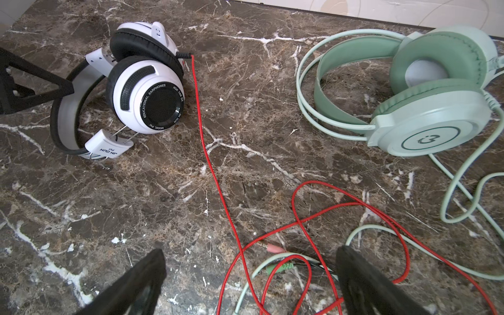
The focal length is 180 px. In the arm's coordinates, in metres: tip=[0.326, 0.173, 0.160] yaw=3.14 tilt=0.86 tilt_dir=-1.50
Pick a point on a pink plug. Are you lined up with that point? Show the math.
Pink plug: pixel (274, 248)
Spot straight below the gripper: (259, 242)
Gap right in the image ≈ 0.019 m
Gap up in the image ≈ -0.006 m
Image right, in the arm's axes = (cos(yaw), sin(yaw)) = (cos(3.14), sin(3.14)) = (-1.000, 0.002)
Image up, in the arm's axes = (-sin(yaw), cos(yaw)) = (-0.002, -1.000)
Move = gap right × image right + gap up × image up = 0.019 × (-1.000, 0.002) + (-0.006) × (-0.002, -1.000) = (-0.019, 0.006) m
Goal = tip + move = (0.326, 0.173) + (-0.019, 0.006) = (0.307, 0.179) m
Distance to move = √((-0.019)² + 0.006²) = 0.01992 m
Lined up (within 0.02 m)? 0.01992 < 0.02, so yes
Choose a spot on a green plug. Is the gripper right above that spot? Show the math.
Green plug: pixel (283, 268)
Spot straight below the gripper: (259, 242)
Gap right in the image ≈ 0.029 m
Gap up in the image ≈ -0.026 m
Image right, in the arm's axes = (cos(yaw), sin(yaw)) = (cos(3.14), sin(3.14)) = (-1.000, 0.002)
Image up, in the arm's axes = (-sin(yaw), cos(yaw)) = (-0.002, -1.000)
Move = gap right × image right + gap up × image up = 0.029 × (-1.000, 0.002) + (-0.026) × (-0.002, -1.000) = (-0.029, 0.026) m
Goal = tip + move = (0.326, 0.173) + (-0.029, 0.026) = (0.297, 0.199) m
Distance to move = √((-0.029)² + 0.026²) = 0.039 m
Lined up (within 0.02 m)? 0.039 ≥ 0.02, so no
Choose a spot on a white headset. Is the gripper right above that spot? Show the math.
White headset: pixel (147, 101)
Spot straight below the gripper: (259, 242)
Gap right in the image ≈ -0.139 m
Gap up in the image ≈ 0.160 m
Image right, in the arm's axes = (cos(yaw), sin(yaw)) = (cos(3.14), sin(3.14)) = (-1.000, 0.002)
Image up, in the arm's axes = (-sin(yaw), cos(yaw)) = (-0.002, -1.000)
Move = gap right × image right + gap up × image up = -0.139 × (-1.000, 0.002) + 0.160 × (-0.002, -1.000) = (0.139, -0.160) m
Goal = tip + move = (0.326, 0.173) + (0.139, -0.160) = (0.465, 0.013) m
Distance to move = √(0.139² + (-0.160)²) = 0.212 m
Lined up (within 0.02 m)? 0.212 ≥ 0.02, so no
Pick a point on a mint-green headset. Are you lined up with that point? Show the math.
Mint-green headset: pixel (425, 130)
Spot straight below the gripper: (259, 242)
Gap right in the image ≈ 0.188 m
Gap up in the image ≈ 0.107 m
Image right, in the arm's axes = (cos(yaw), sin(yaw)) = (cos(3.14), sin(3.14)) = (-1.000, 0.002)
Image up, in the arm's axes = (-sin(yaw), cos(yaw)) = (-0.002, -1.000)
Move = gap right × image right + gap up × image up = 0.188 × (-1.000, 0.002) + 0.107 × (-0.002, -1.000) = (-0.188, -0.107) m
Goal = tip + move = (0.326, 0.173) + (-0.188, -0.107) = (0.138, 0.066) m
Distance to move = √((-0.188)² + (-0.107)²) = 0.216 m
Lined up (within 0.02 m)? 0.216 ≥ 0.02, so no
